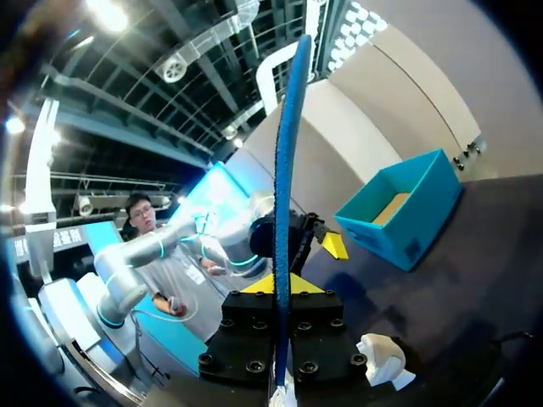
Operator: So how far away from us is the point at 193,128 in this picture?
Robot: Approximately 4.90 meters
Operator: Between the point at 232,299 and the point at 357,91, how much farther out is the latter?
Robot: Approximately 1.55 meters
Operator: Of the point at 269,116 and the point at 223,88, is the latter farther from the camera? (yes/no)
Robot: Yes
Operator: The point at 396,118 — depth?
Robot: Approximately 1.56 meters
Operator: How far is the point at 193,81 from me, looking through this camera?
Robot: Approximately 3.28 meters
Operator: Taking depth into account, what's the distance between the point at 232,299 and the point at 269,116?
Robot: Approximately 1.90 meters
